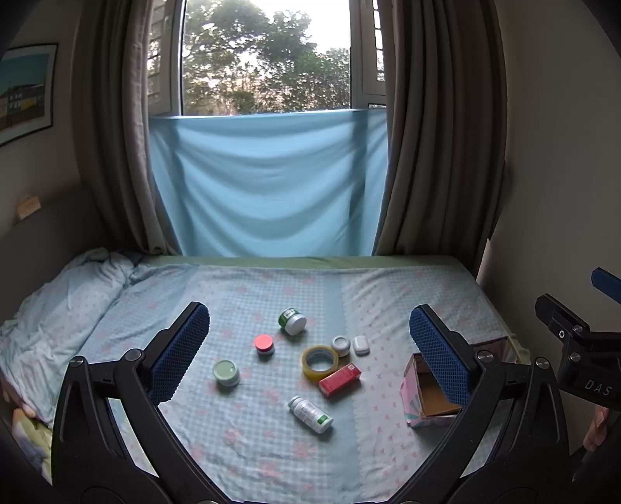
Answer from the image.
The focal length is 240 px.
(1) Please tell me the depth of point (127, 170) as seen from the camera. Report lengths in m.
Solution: Depth: 0.837 meters.
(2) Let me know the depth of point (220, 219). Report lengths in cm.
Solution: I'd say 121.1 centimeters.
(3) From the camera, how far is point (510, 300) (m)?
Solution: I'd say 0.741 meters.
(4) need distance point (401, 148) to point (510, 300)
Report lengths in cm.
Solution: About 81.5 centimeters apart.
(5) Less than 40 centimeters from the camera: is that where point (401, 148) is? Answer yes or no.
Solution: No.
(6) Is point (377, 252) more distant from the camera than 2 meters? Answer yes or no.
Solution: No.
